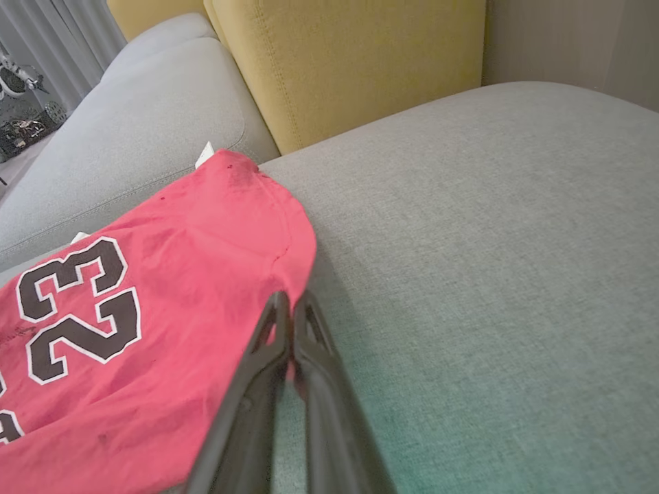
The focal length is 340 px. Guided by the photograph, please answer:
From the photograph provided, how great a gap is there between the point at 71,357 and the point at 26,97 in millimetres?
3439

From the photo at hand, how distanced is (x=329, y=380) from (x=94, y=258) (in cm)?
22.4

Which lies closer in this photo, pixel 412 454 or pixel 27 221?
pixel 412 454

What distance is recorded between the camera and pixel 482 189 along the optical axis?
24.6 cm

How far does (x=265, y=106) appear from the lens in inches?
21.24

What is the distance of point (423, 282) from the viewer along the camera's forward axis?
195 mm

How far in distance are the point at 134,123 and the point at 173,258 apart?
56.9 centimetres

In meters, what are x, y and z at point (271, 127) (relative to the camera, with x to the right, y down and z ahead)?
(-0.097, -0.198, 0.571)

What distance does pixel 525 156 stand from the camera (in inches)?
10.47

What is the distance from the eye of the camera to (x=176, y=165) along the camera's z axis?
0.518m

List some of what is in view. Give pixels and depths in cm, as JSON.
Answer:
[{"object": "yellow cushion", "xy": [342, 62], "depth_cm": 44.1}, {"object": "red cloth", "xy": [122, 323], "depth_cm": 19.6}]

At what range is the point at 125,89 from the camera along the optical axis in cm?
89.1

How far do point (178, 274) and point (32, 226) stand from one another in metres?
0.490

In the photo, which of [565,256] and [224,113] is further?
[224,113]

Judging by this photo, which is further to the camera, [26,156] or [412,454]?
[26,156]

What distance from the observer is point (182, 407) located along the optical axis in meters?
0.147

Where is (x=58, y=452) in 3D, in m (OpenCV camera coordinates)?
(-0.128, 0.097, 0.136)

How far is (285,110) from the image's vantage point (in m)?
0.483
